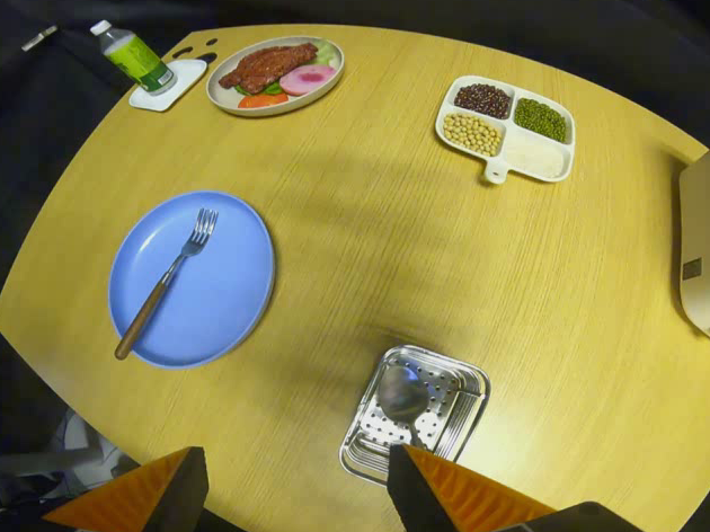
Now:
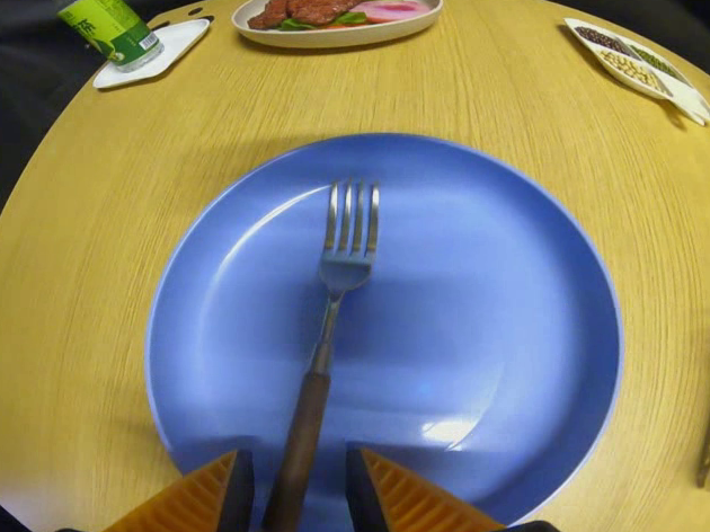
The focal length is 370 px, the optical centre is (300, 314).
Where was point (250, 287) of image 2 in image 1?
[155, 250]
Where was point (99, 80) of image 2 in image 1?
[133, 98]
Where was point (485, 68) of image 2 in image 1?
[329, 137]
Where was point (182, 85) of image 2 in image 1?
[173, 122]
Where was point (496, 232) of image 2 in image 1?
[250, 243]
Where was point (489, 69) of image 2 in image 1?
[331, 138]
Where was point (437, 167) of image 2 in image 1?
[237, 209]
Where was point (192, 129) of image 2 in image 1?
[166, 159]
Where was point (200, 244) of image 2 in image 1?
[140, 229]
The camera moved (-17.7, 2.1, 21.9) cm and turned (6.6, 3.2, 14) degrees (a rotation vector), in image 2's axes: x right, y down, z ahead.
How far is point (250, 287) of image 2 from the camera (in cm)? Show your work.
Match in image 1: (155, 250)
Lens distortion: too large to triangulate
Estimated depth ≈ 17.5 cm
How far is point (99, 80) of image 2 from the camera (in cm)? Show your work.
Match in image 1: (133, 98)
Lens distortion: too large to triangulate
Estimated depth ≈ 30.2 cm
